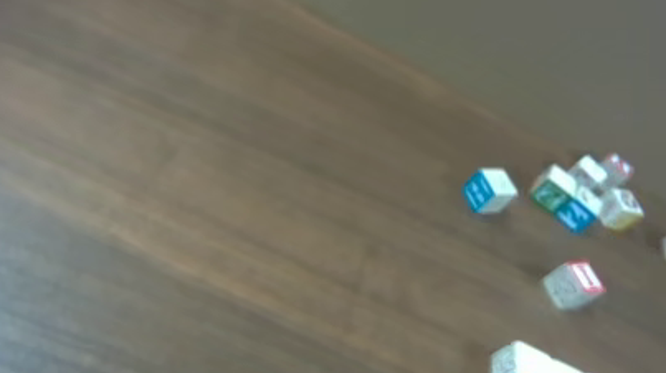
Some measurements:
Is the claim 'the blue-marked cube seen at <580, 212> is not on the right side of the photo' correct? no
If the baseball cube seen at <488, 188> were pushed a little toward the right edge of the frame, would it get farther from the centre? yes
